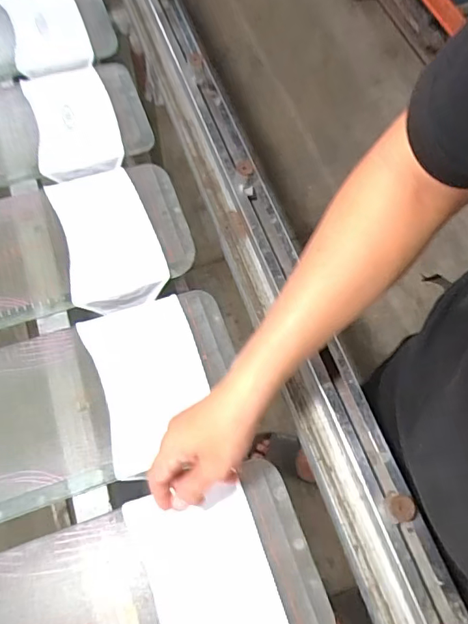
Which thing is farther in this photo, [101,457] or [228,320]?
[228,320]

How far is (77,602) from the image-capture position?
1.606ft

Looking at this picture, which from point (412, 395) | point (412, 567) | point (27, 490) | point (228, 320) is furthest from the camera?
point (228, 320)

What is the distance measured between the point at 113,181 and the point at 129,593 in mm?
553

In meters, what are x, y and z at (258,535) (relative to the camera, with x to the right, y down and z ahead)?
(0.027, 0.240, 0.515)

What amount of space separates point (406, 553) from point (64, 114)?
0.779m

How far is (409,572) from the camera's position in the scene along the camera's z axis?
477mm

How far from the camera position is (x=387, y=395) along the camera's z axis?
2.022ft

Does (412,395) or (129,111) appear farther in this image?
(129,111)

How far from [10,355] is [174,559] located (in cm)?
31.2

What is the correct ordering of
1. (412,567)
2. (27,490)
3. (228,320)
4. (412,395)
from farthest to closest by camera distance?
(228,320), (27,490), (412,567), (412,395)

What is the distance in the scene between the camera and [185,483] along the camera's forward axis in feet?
1.446

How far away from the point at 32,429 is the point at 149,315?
0.194 m

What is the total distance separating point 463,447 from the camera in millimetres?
323

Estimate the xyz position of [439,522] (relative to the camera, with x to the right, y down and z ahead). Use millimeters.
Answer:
(154, 157, 358)

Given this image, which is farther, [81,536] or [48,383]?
[48,383]

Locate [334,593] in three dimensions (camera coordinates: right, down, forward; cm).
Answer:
(25.3, 70.5, 120.0)

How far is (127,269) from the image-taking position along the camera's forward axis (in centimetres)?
66.3

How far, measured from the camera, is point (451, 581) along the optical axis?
18.73 inches

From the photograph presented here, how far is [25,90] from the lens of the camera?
793 mm

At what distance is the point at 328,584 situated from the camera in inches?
47.39

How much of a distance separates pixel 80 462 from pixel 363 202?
1.359 ft

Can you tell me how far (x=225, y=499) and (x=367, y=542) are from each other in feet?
0.518
